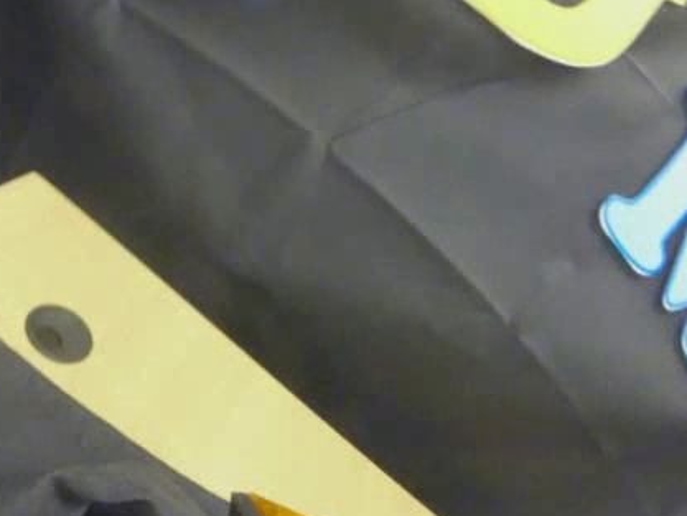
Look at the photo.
What's the distance from my viewpoint to point (369, 431) in centimeters? Tell me briefly.
The depth is 74.5 cm.
What depth would a depth sensor at the camera report for the black cloth wall at (76, 12) in centimeters? Tell me briefly.
67.3 cm from the camera.
How much distance separates the camera from point (23, 0) in centimeters? Tell me briefly.
Its depth is about 67.7 cm.
